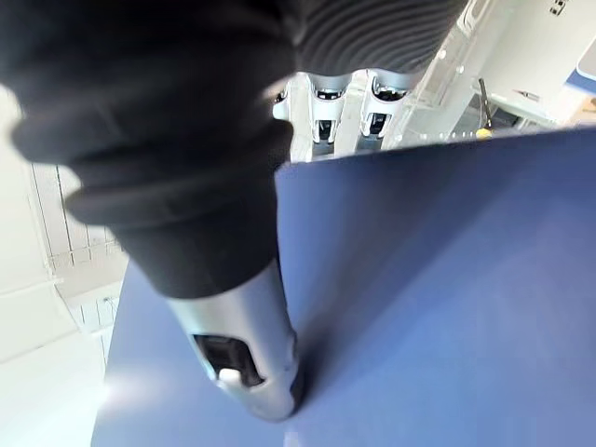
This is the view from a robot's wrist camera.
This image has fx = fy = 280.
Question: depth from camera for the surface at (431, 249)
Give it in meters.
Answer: 0.096 meters.

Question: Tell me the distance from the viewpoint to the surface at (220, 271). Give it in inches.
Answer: 2.9 inches.

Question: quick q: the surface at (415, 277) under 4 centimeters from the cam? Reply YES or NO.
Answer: NO.

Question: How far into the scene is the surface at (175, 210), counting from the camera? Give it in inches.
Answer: 2.4 inches.

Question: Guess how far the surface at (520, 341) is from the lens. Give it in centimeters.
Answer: 6.4 centimeters.

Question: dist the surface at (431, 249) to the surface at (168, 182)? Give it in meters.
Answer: 0.084 meters.

